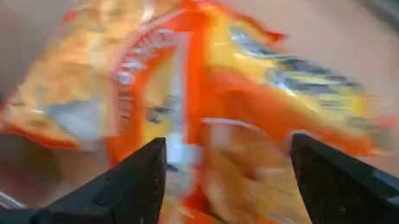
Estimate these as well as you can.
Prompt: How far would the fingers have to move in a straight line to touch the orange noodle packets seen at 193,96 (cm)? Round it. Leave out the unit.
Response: 5

